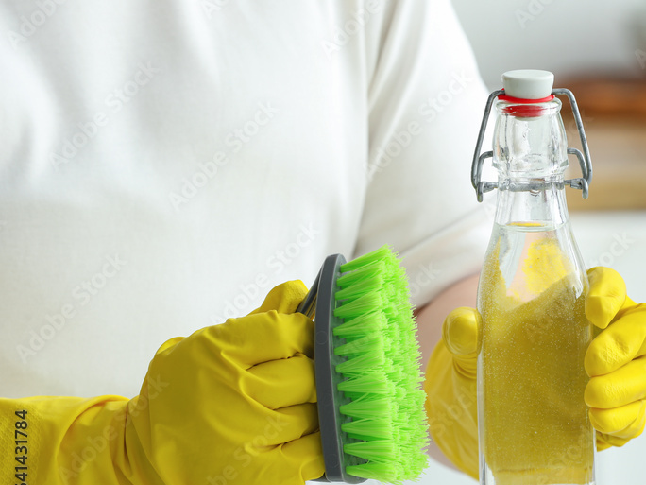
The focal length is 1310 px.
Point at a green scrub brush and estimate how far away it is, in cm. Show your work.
Pixel: (367, 371)
Endpoints: (358, 257), (379, 480)
Size in the image = √((379 − 358)² + (480 − 257)²) = 224 px
Actual size ≈ 10.2 cm
Distance from the camera = focal length × actual size ÷ size in the image = 1310 × 10.2 ÷ 224 = 59.7 cm
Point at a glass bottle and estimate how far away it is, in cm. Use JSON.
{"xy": [534, 312], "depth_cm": 62.0}
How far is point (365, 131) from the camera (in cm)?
81.0
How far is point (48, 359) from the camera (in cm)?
70.6
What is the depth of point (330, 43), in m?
0.792
